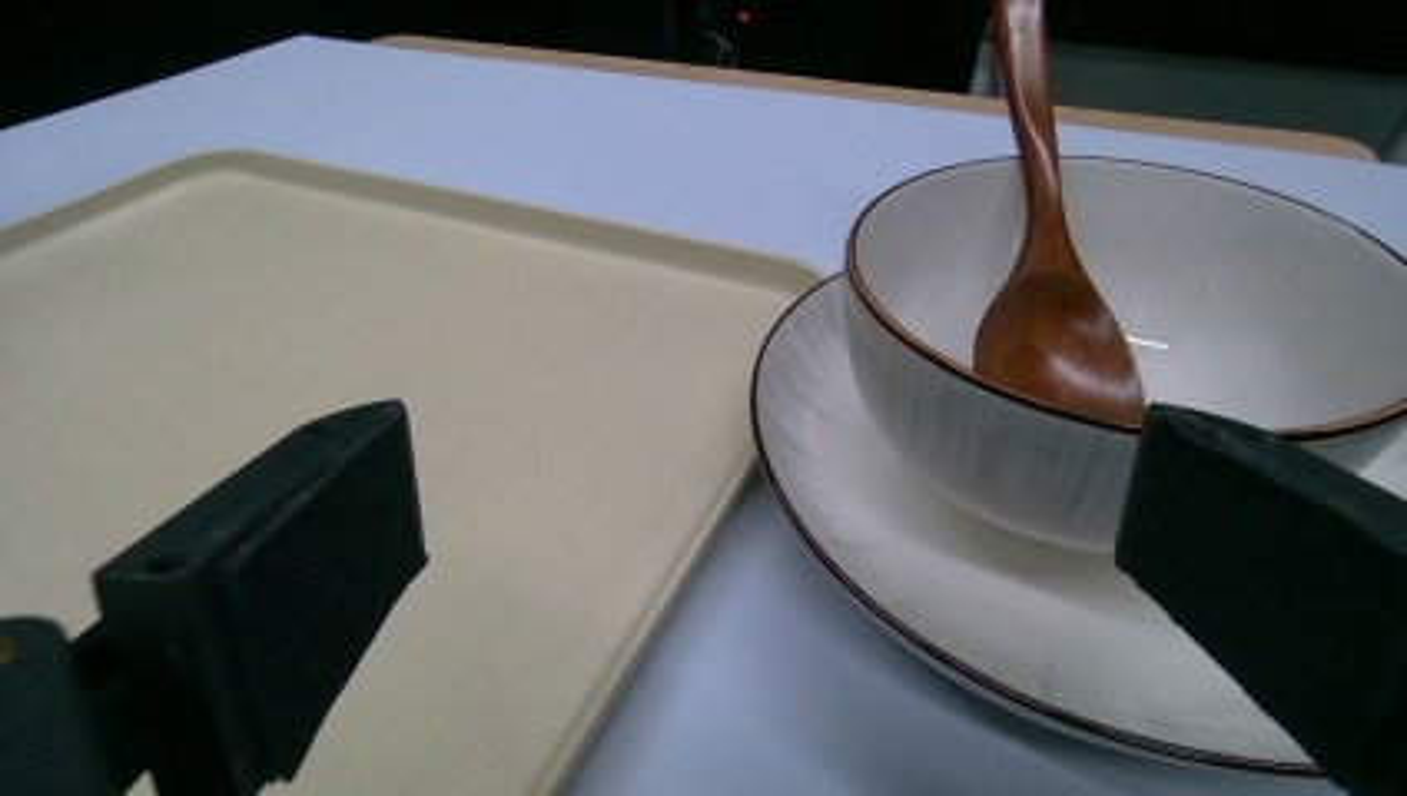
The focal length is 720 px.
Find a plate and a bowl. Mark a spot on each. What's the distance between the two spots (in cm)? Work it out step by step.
Plate: pixel (1023, 615), depth ≈ 16.2 cm
Bowl: pixel (1252, 290), depth ≈ 17.5 cm
Difference in the image plane ≈ 9.8 cm
Depth difference = 17.5 - 16.2 = 1.3 cm
Distance = √(difference in the image plane² + depth difference²) = √(9.8² + 1.3²) = 9.9 cm
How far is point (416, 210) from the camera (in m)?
0.35
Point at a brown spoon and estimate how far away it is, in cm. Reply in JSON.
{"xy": [1053, 353], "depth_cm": 17.4}
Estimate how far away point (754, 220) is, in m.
0.34
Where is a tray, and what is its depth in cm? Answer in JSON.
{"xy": [257, 290], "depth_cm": 30.2}
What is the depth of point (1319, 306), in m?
0.16
